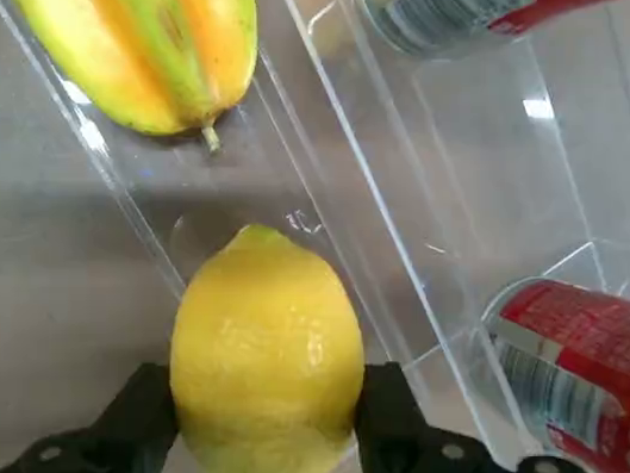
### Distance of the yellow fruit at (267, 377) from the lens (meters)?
0.109 m, roughly.

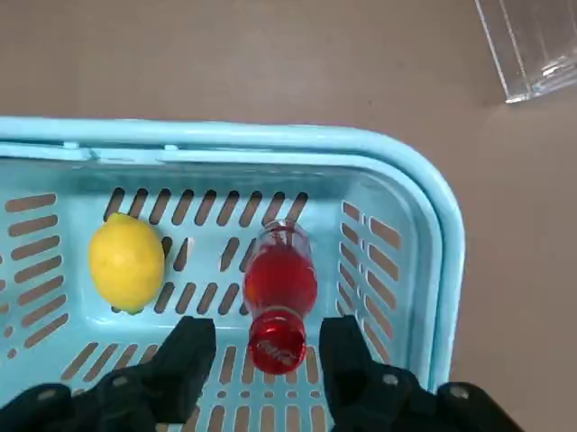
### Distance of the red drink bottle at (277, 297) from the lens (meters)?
0.202 m, roughly.

